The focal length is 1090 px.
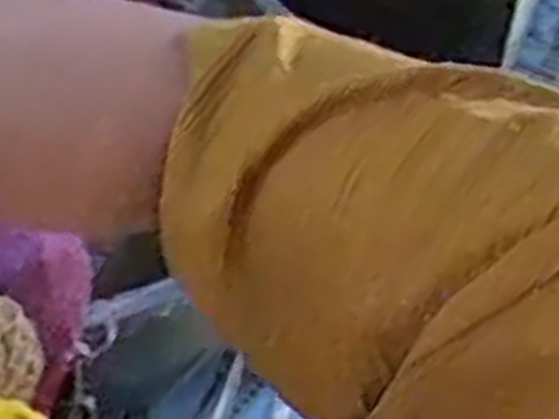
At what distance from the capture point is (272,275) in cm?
33.8

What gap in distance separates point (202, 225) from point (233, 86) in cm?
4.5

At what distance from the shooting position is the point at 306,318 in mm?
339

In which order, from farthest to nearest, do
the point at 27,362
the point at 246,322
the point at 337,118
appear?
the point at 27,362 > the point at 246,322 > the point at 337,118

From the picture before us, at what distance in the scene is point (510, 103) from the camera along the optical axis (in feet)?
1.055

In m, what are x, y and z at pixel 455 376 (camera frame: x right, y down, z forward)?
(0.046, 0.043, 0.293)

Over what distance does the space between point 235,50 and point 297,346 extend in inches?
3.78

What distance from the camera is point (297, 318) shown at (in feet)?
1.119

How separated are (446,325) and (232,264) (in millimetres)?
80

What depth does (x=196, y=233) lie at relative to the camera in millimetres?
346

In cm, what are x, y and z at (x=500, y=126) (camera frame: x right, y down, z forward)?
(6.0, -2.3, 30.1)

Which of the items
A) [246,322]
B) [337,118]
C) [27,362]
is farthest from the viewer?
[27,362]

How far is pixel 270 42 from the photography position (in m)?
0.346

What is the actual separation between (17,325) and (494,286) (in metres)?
0.229

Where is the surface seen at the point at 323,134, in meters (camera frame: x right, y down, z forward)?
(0.013, -0.022, 0.316)

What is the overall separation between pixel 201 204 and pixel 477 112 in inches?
3.52

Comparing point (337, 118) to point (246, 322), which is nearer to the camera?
point (337, 118)

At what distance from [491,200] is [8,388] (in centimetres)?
22.1

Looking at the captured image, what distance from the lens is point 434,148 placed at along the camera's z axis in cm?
30.1

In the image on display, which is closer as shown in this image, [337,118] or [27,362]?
[337,118]

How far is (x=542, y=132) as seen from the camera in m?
0.299

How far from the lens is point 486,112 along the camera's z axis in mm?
316
